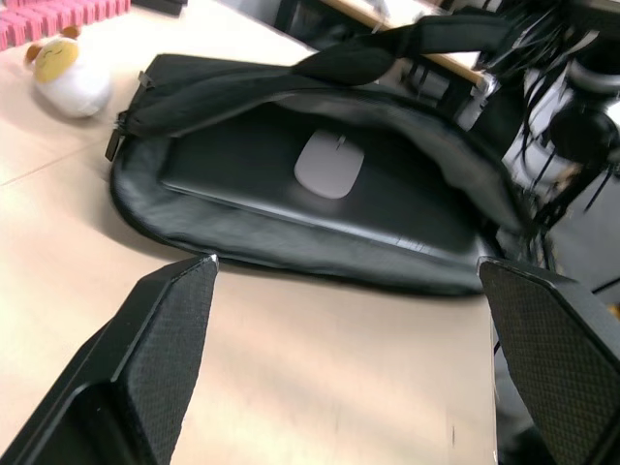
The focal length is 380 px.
Query: Ignore everything else; how wide is the mouse?
Result: 5.5cm.
